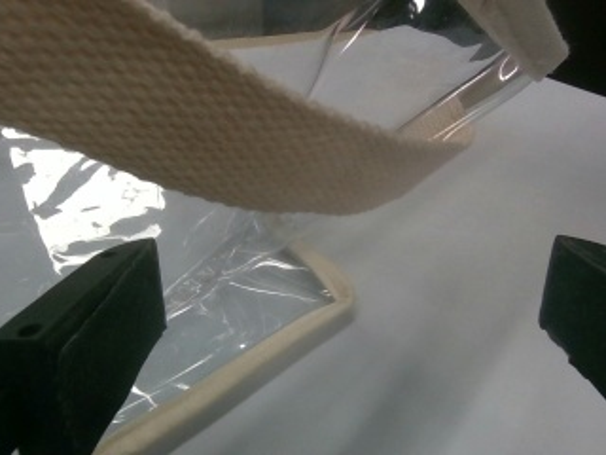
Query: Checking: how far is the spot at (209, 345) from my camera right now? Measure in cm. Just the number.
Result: 16.9
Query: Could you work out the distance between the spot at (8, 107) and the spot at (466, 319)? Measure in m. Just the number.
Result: 0.199
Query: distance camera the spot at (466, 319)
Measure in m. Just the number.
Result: 0.201
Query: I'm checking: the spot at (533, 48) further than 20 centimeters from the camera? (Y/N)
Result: N
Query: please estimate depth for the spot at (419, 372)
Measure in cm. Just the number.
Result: 17.4
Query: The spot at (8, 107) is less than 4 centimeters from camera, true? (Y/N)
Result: N
